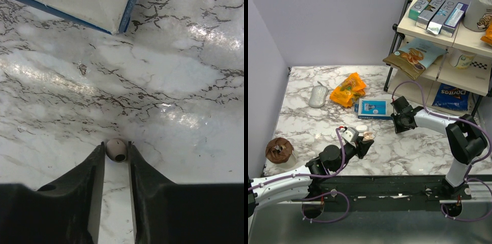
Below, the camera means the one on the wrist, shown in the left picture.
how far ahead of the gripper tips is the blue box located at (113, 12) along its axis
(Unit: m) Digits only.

0.009

